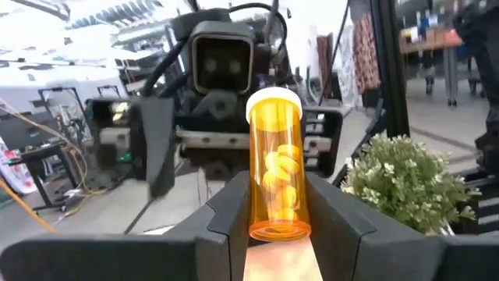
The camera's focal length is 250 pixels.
Query: Estimate where the orange medicine bottle is relative to the camera in 3D, returning x, y, z in metres with axes x forward, y left, z up.
Result: (0.085, -0.010, -0.026)
